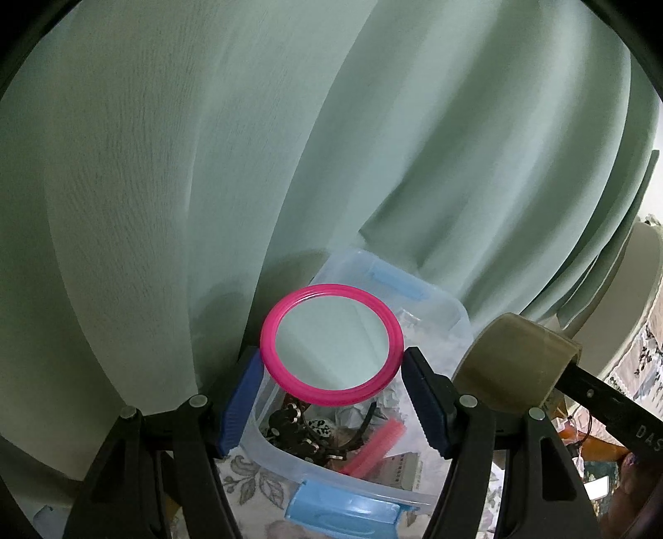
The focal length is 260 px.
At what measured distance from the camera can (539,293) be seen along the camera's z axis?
0.425 m

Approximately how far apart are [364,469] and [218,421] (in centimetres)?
22.3

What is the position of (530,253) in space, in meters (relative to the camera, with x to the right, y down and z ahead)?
(0.373, -0.056, 0.365)

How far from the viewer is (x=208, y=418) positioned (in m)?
0.067

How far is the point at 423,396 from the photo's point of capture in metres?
0.085

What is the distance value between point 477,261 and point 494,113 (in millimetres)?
279

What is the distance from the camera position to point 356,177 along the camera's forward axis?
328 millimetres

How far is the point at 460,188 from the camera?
0.350 metres

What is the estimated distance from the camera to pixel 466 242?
0.400 m

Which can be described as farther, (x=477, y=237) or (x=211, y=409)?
(x=477, y=237)

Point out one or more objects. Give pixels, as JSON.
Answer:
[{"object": "pink-rimmed mirror", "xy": [332, 344]}, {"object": "green curtain", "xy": [290, 145]}]

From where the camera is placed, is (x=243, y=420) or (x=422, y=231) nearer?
(x=243, y=420)

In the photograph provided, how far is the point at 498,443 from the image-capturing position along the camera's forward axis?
0.059 metres

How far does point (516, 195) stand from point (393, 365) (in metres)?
0.415

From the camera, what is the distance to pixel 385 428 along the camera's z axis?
0.255m

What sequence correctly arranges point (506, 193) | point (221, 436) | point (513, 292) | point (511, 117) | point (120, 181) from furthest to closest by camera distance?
point (513, 292) → point (506, 193) → point (511, 117) → point (120, 181) → point (221, 436)

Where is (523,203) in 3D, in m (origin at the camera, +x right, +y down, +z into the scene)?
(0.352, -0.144, 0.347)

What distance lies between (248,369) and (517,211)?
1.595 ft
